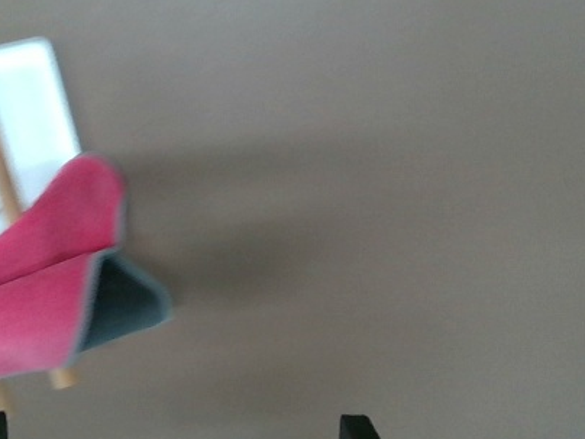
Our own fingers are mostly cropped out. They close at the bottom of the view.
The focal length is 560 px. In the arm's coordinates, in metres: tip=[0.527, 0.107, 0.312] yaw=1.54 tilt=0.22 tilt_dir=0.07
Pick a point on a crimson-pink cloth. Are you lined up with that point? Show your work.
Crimson-pink cloth: pixel (6, 313)
Spot straight below the gripper: (189, 171)
Error right in the picture ≈ -0.109 m
Error up in the picture ≈ -0.046 m
Picture right, in the arm's axes = (cos(yaw), sin(yaw)) = (cos(1.54), sin(1.54)) = (0.031, 1.000)
Picture up, in the arm's axes = (-sin(yaw), cos(yaw)) = (-1.000, 0.031)
Move = error right × picture right + error up × picture up = -0.109 × (0.031, 1.000) + (-0.046) × (-1.000, 0.031) = (0.043, -0.110) m
New position = tip + move = (0.527, 0.107) + (0.043, -0.110) = (0.570, -0.003) m
Distance to move = √(0.043² + (-0.110)²) = 0.118 m
Lined up (within 0.02 m)? 0.118 ≥ 0.02, so no
